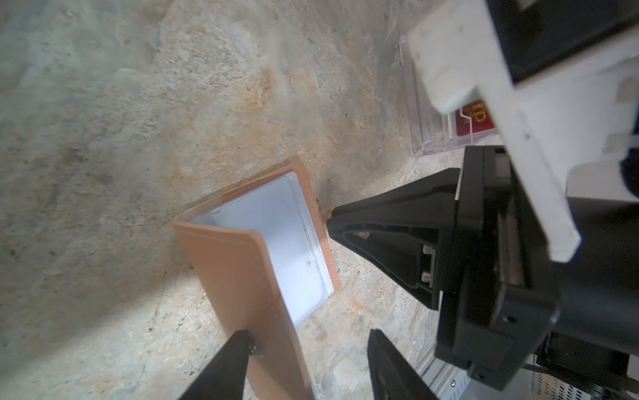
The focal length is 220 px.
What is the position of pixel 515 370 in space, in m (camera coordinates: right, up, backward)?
(0.080, -0.058, -0.086)

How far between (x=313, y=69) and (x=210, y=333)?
0.564ft

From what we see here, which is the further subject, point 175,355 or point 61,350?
point 175,355

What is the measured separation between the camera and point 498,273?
0.262 feet

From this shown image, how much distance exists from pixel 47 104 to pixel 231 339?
0.113 m

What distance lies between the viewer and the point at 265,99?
138 mm

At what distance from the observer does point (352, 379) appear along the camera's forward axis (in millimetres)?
210

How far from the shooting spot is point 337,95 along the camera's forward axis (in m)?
0.169

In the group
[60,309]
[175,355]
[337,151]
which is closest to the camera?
[60,309]

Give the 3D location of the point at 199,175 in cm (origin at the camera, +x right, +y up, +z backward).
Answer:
(-6.0, 1.7, -12.1)

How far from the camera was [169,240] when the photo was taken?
116 millimetres

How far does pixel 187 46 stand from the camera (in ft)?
0.369

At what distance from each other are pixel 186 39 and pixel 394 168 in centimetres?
18.3

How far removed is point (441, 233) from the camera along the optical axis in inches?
4.08

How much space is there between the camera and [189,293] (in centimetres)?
12.4

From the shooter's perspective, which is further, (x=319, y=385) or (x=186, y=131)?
(x=319, y=385)

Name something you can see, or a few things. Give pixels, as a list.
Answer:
- clear box [425, 114]
- red card [477, 121]

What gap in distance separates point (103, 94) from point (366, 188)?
0.174 m
